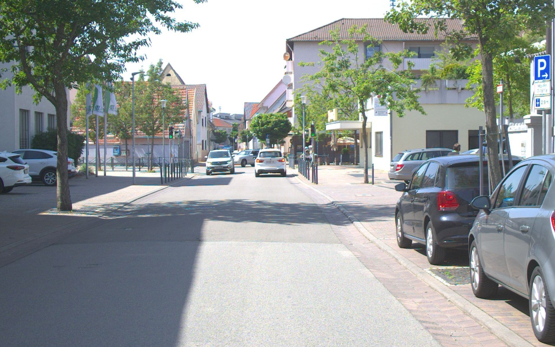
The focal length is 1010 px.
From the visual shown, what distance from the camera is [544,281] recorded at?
8.02 metres

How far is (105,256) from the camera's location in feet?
51.4

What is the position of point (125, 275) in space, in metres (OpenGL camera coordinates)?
(-2.00, -1.34, -13.28)

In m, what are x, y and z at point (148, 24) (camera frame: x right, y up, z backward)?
(-3.30, 3.78, -25.65)

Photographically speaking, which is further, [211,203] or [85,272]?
[211,203]

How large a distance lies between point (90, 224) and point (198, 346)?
45.9 ft

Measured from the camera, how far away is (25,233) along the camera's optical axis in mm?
19632

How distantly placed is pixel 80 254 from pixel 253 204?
36.2 ft

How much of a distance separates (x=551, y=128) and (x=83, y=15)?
11.6 metres

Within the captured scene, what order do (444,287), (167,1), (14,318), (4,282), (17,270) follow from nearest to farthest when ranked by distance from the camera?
1. (14,318)
2. (444,287)
3. (4,282)
4. (17,270)
5. (167,1)

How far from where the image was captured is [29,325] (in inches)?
387

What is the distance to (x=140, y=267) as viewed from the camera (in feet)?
46.2

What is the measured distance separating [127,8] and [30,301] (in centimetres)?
1636

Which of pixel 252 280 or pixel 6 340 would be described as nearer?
pixel 6 340

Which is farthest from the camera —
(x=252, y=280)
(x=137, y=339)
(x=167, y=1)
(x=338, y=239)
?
(x=167, y=1)

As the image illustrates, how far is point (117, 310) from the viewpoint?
10460mm

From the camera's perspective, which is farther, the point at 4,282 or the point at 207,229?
the point at 207,229

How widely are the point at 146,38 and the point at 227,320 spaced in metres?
18.4

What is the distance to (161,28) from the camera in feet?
94.0

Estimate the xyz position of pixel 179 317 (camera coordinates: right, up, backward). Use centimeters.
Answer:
(-96, -141, -991)

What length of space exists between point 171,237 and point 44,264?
3.67m

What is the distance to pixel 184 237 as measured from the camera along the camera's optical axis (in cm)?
1815

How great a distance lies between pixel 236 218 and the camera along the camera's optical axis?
73.1 ft
